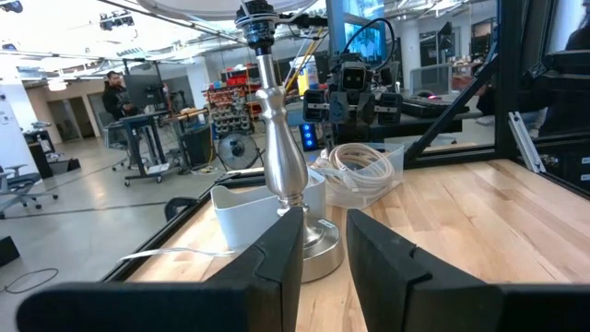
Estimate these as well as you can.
Q: From where the camera stands, is point 194,138 or point 71,177 closer? Tell me briefly.
A: Depth-wise, of point 194,138 and point 71,177, the nearer is point 194,138.
Q: Which is closer to where the photo was taken from, point 361,199 or point 227,181? Tell me briefly.
A: Of point 361,199 and point 227,181, nearest the camera position is point 361,199.
Q: Determine whether point 464,226 is located at a distance greater than 100 centimeters from the camera. Answer yes or no.
A: No.
Q: Could you check if point 123,119 is closer to the camera than 1000 centimeters? Answer yes or no.
A: Yes.
Q: What distance separates point 322,250 from the camera? Tell me briefly.
A: The estimated depth of point 322,250 from the camera is 39.5 centimeters.
Q: distance from point 123,119 to point 464,226? Tell me briefly.
A: The segment joining point 123,119 and point 464,226 has a length of 450.4 centimeters.
Q: Could you work out the distance between point 227,181 and point 194,138? Tell me briefly.
A: The direct distance between point 227,181 and point 194,138 works out to 393.9 centimeters.
